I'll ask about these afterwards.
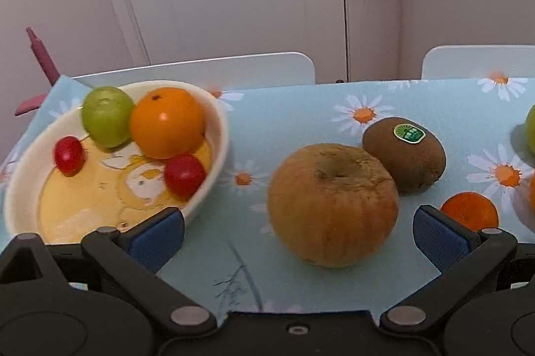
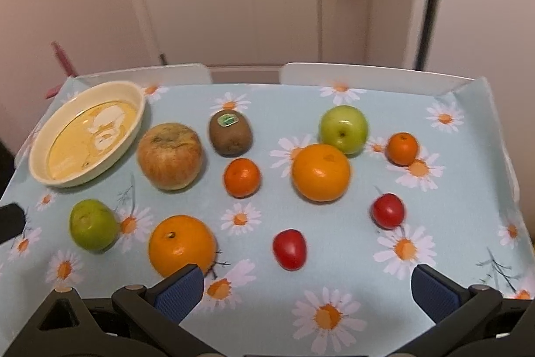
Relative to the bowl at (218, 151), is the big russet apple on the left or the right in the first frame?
right
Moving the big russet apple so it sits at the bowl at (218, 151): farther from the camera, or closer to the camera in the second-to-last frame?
farther
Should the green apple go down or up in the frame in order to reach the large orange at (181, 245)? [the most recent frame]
down
